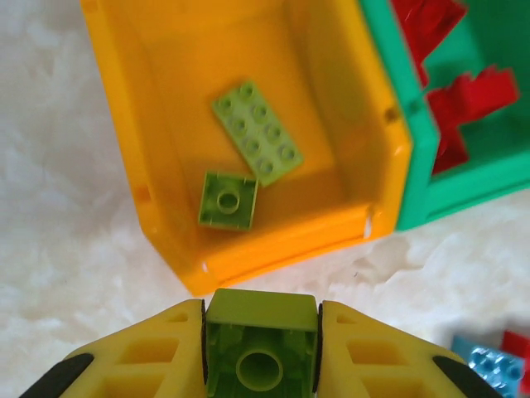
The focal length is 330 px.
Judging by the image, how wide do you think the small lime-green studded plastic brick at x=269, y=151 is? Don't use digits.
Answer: Three centimetres
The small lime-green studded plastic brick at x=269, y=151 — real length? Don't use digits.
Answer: Six centimetres
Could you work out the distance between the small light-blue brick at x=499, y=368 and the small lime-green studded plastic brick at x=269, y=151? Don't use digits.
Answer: Nineteen centimetres
